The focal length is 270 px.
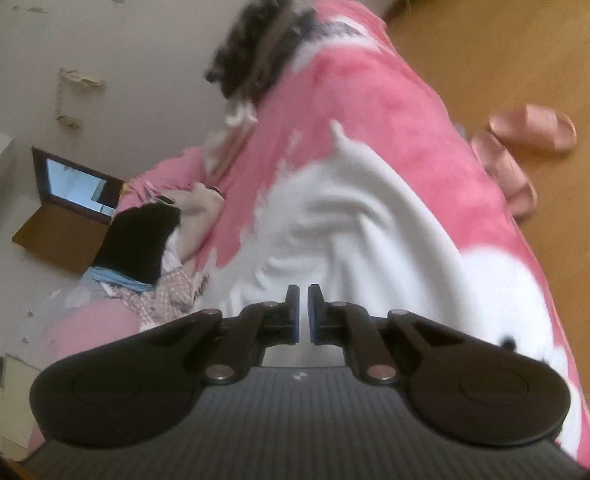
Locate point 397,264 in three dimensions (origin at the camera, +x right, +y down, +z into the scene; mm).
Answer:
(53, 19, 141)

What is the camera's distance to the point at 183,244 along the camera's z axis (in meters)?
0.604

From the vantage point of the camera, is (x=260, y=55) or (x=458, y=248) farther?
(x=260, y=55)

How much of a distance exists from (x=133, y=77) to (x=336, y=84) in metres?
1.610

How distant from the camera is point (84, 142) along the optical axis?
1.538m

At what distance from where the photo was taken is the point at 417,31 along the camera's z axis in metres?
0.913

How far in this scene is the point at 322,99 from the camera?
31.3cm

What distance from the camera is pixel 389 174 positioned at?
16.0cm

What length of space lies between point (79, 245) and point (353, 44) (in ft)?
9.571

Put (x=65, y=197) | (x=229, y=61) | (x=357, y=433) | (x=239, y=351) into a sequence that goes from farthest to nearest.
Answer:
(x=65, y=197) → (x=229, y=61) → (x=239, y=351) → (x=357, y=433)

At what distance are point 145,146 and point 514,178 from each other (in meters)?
2.027

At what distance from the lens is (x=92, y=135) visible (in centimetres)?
151.2

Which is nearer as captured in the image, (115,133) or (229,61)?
(229,61)

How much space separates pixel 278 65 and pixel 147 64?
126.1 cm

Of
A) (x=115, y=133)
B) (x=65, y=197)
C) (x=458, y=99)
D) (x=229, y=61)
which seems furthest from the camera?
(x=65, y=197)

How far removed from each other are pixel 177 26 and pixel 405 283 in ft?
5.349

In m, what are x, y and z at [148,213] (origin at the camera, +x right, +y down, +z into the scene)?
(-0.402, -0.041, 0.653)

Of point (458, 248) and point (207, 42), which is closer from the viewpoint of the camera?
point (458, 248)

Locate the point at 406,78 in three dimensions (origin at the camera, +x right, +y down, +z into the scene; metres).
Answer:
(0.120, -0.169, 0.259)

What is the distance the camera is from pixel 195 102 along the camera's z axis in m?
1.474

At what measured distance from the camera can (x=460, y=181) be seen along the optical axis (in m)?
0.155

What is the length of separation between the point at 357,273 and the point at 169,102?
174.4 centimetres

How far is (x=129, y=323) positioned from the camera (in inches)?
21.31
